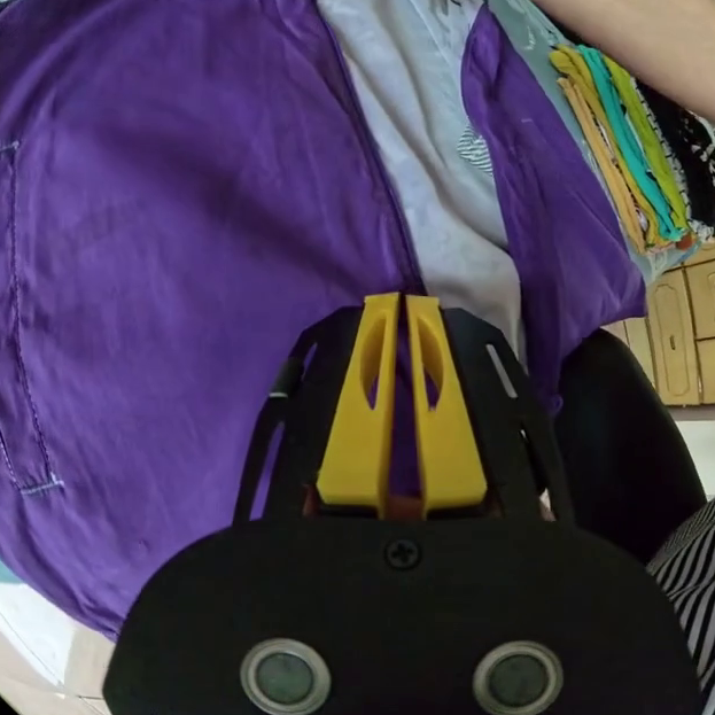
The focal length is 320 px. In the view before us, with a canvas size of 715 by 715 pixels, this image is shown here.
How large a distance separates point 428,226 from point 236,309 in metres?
0.15

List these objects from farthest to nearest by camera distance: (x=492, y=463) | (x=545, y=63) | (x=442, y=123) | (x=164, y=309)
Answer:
(x=545, y=63), (x=442, y=123), (x=164, y=309), (x=492, y=463)

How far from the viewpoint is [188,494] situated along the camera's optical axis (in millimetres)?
156

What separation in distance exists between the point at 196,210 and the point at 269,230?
44 millimetres

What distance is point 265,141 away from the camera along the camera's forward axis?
0.17m

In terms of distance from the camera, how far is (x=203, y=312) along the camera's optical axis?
0.16 meters

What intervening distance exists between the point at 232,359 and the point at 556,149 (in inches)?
18.06

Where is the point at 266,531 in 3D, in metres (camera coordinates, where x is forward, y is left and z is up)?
(0.057, 0.018, -0.034)

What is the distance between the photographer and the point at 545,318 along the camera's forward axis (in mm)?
255

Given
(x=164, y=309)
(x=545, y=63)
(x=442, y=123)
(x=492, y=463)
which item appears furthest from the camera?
(x=545, y=63)

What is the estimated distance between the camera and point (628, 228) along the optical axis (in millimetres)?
411

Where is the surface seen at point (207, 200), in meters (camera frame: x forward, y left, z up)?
(0.161, 0.089, 0.086)

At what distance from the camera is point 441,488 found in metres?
0.07

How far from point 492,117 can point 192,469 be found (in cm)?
38.9

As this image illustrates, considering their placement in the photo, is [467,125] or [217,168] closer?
[217,168]

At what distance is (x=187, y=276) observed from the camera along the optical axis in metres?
0.16

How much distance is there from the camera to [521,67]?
31.9 cm

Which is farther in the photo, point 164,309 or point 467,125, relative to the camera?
point 467,125

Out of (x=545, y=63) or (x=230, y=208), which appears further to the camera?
(x=545, y=63)

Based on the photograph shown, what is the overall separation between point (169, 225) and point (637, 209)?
0.68 metres

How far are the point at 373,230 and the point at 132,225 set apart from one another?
15.3cm

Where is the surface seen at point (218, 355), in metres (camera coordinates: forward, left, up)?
(0.165, 0.074, 0.000)

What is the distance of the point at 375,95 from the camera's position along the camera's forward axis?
0.707 feet
